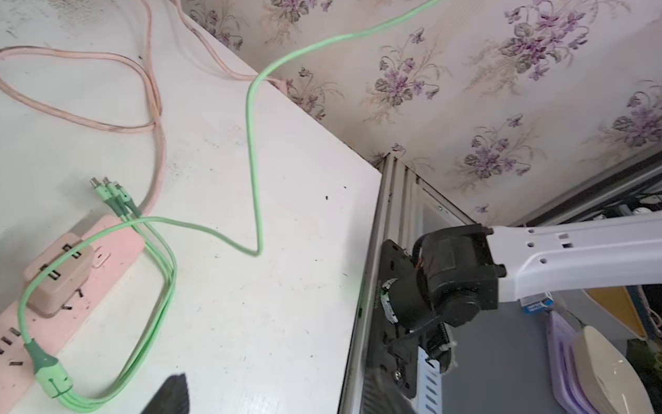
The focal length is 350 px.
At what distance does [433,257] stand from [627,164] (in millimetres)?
460

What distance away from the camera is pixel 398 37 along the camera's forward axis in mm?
602

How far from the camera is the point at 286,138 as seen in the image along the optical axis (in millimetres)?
548

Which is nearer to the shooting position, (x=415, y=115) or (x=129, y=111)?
(x=129, y=111)

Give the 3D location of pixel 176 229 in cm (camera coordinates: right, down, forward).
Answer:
(-16.6, 2.3, 35.4)

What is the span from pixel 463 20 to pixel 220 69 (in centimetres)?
38.8

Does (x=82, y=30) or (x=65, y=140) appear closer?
(x=65, y=140)

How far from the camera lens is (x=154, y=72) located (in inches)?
17.47

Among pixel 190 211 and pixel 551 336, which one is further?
pixel 551 336

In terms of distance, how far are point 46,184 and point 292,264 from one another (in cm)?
27.0

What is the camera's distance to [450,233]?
436 millimetres

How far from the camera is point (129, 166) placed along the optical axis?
354mm

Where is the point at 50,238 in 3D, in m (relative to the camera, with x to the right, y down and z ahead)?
(-0.244, 0.026, 0.275)

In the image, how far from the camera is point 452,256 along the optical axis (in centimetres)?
41.4

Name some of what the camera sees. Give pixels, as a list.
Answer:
- thin mint-green charging cable (252, 154)

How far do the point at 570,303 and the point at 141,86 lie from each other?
82.5 centimetres

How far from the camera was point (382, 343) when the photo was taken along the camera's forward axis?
1.460ft

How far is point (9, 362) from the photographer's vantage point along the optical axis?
20.5 cm
